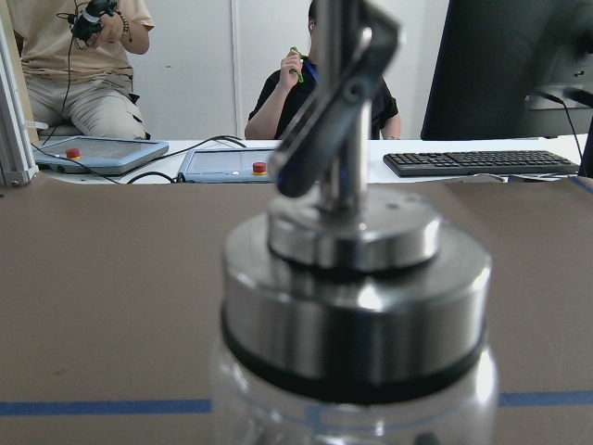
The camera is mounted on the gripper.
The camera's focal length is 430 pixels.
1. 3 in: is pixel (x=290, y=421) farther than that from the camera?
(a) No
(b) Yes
(b) Yes
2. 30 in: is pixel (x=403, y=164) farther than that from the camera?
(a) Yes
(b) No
(a) Yes
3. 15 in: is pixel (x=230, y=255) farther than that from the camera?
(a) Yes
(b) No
(b) No
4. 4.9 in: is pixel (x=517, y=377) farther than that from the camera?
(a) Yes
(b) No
(a) Yes
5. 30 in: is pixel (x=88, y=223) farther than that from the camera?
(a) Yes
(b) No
(b) No
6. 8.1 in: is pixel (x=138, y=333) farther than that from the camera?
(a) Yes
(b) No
(a) Yes
